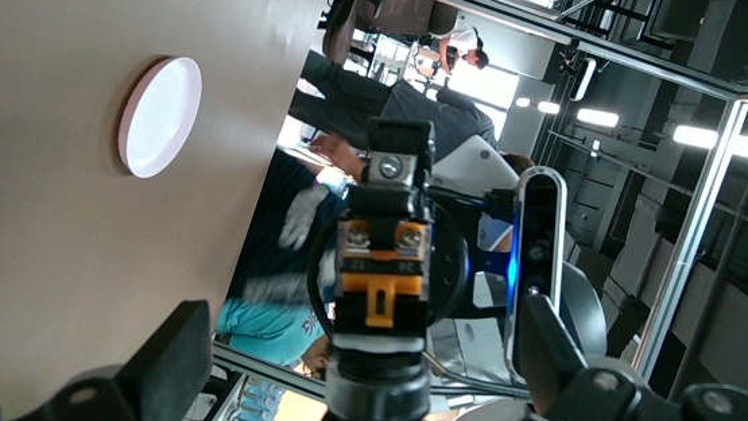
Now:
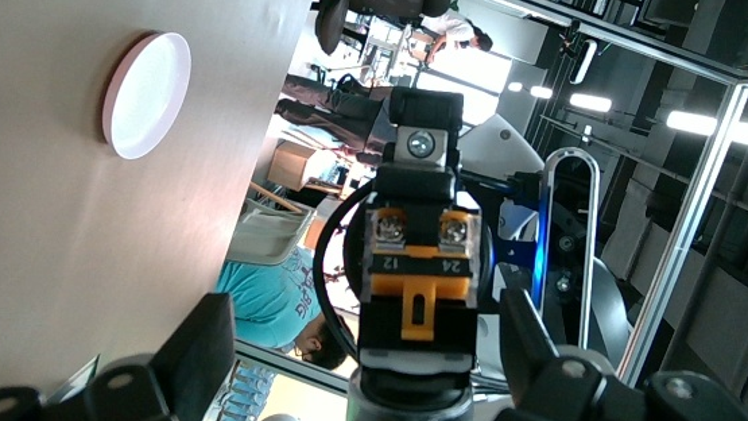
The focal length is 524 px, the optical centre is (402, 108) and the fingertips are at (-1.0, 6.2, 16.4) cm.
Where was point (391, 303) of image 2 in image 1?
[359, 297]
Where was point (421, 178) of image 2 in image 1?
[385, 196]
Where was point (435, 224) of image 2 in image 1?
[394, 233]
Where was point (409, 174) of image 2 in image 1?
[376, 193]
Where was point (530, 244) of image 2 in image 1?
[505, 255]
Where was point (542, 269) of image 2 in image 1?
[515, 276]
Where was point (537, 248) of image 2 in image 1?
[510, 258]
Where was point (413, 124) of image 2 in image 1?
[385, 150]
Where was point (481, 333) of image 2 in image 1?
[466, 337]
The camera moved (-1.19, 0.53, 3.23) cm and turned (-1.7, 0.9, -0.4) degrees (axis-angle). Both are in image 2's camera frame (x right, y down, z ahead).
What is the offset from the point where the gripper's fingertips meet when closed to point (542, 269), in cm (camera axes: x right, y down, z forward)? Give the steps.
In image 1: (515, 276)
Lens distortion: small
Without the rotation = (515, 276) rotated by (1.7, -0.9, 0.4) degrees = (504, 259)
Parallax in x = 504 - 542 = -38 px
Pixels from centre = 504 - 402 = 102 px
Depth = (focal length * move right - pixels from centre * move ahead) / parallax = (524 * (-1.19) - 102 * 3.23) / (-38) = (-623.56 - 329.46) / (-38) = -953.02 / (-38) = 25.1 cm
Right of the camera = (x - centre x) * depth / focal length = (542 - 402) * 25.1 / 524 = 6.7 cm
Down from the camera = (y - centre y) * depth / focal length = (269 - 108) * 25.1 / 524 = 7.7 cm
From the fingertips = (right, down, depth) - fingertips = (6.7, 7.7, 25.1) - (-1.0, 6.2, 16.4) = (7.7, 1.5, 8.7) cm
Between the fingers? no
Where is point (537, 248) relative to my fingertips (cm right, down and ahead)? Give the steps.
In image 1: (510, 258)
Lens distortion: small
Without the rotation = (510, 258) rotated by (1.7, -0.9, 0.4) degrees = (500, 242)
Parallax in x = 500 - 537 = -37 px
Pixels from centre = 500 - 402 = 98 px
Depth = (focal length * move right - pixels from centre * move ahead) / parallax = (524 * (-1.19) - 98 * 3.23) / (-37) = (-623.56 - 316.54) / (-37) = -940.1 / (-37) = 25.4 cm
Right of the camera = (x - centre x) * depth / focal length = (537 - 402) * 25.4 / 524 = 6.5 cm
Down from the camera = (y - centre y) * depth / focal length = (248 - 108) * 25.4 / 524 = 6.8 cm
From the fingertips = (right, down, depth) - fingertips = (6.5, 6.8, 25.4) - (-1.0, 6.2, 16.4) = (7.5, 0.6, 9.0) cm
Between the fingers? no
